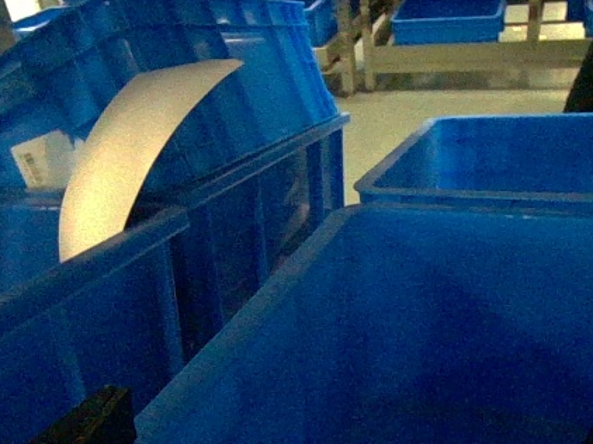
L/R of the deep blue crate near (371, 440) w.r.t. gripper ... Right.
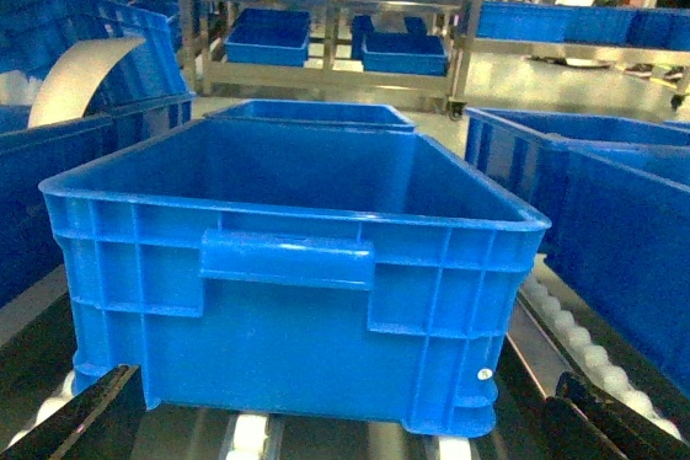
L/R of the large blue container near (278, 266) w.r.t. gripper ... Left.
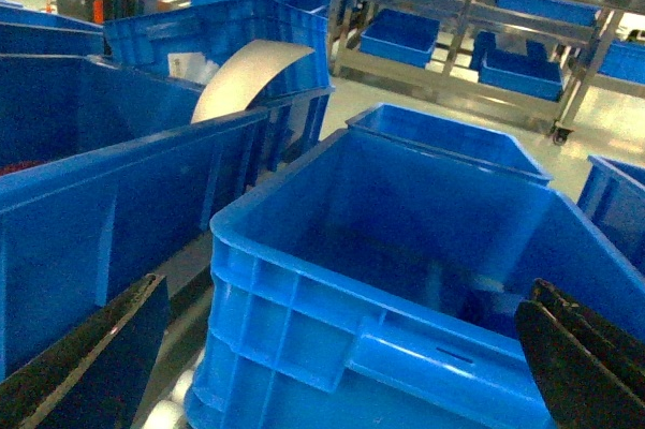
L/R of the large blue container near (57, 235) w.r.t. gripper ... Left.
